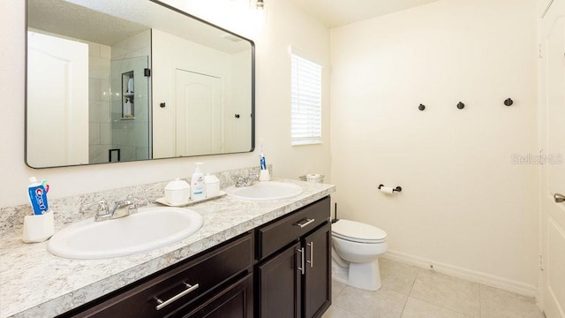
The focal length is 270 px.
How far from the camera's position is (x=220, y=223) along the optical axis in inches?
39.4

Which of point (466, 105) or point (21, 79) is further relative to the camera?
point (466, 105)

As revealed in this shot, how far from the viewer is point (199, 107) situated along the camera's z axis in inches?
61.4

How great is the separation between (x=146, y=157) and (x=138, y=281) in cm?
72

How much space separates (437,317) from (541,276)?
0.82 meters

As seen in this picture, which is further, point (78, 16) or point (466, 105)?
point (466, 105)

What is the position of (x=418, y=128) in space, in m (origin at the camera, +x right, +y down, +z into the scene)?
(1.22, -0.27, 2.40)

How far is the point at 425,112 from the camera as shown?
7.74 ft

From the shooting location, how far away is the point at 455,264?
2.30 metres

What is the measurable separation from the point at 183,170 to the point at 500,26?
2.52 m

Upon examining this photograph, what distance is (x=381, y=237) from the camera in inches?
80.5

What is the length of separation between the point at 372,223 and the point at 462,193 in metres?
0.84

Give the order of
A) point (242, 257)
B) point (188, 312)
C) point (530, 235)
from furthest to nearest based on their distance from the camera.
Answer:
point (530, 235) > point (242, 257) > point (188, 312)

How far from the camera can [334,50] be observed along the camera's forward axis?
2.84m

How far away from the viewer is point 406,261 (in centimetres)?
252

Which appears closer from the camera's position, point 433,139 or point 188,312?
point 188,312

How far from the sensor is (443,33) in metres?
2.25

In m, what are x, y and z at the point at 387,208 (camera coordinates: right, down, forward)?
(1.02, 0.49, 2.61)

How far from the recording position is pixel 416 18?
237cm

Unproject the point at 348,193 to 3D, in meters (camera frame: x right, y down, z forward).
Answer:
(0.70, 0.36, 2.83)

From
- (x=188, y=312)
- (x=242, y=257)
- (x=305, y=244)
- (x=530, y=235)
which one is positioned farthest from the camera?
(x=530, y=235)

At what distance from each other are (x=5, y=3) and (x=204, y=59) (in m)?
0.83

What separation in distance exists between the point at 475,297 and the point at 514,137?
1.24 metres
